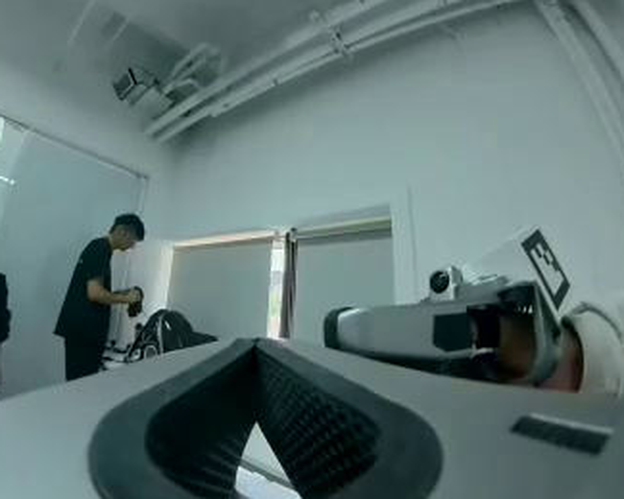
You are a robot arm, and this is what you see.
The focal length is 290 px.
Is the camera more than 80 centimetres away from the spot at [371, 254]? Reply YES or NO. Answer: YES
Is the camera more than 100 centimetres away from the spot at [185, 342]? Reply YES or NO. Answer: YES
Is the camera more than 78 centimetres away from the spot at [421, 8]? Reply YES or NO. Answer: YES
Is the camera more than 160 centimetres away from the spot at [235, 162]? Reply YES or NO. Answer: YES
